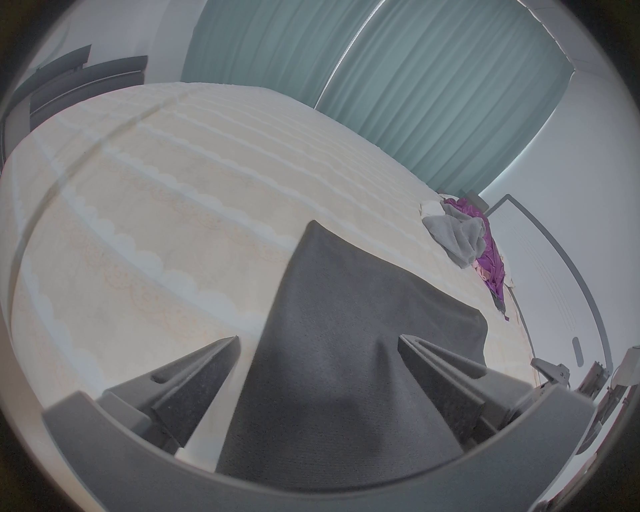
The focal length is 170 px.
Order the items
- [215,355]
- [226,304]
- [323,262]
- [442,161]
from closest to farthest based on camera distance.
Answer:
[215,355]
[226,304]
[323,262]
[442,161]

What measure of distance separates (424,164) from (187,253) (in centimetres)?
174.1

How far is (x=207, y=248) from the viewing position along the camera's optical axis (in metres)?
0.114

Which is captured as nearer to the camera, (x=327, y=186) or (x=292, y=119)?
(x=327, y=186)

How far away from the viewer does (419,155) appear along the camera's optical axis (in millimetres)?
1225

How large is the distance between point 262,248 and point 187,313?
2.94 inches

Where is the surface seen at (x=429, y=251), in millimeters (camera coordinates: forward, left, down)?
(310, -220, -10)

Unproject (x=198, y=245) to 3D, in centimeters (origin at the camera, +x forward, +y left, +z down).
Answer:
(11.2, 9.0, -0.8)

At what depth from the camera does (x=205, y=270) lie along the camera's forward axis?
0.345ft

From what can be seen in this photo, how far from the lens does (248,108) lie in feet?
1.183

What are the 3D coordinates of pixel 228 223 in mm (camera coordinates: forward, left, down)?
(136, 78, -28)

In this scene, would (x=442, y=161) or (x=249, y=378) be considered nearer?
(x=249, y=378)

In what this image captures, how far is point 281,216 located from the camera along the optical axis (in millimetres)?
171

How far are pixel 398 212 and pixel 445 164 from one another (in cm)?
146.3

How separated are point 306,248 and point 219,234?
7.5 centimetres

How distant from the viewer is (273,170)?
0.215m

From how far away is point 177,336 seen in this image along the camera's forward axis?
0.246ft

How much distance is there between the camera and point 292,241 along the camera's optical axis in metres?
0.158

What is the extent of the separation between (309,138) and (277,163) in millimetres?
221

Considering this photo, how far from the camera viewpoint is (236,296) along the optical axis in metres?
0.107

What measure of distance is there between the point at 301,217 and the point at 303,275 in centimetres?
7.5

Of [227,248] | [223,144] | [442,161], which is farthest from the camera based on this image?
[442,161]

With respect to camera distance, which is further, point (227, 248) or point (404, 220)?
point (404, 220)
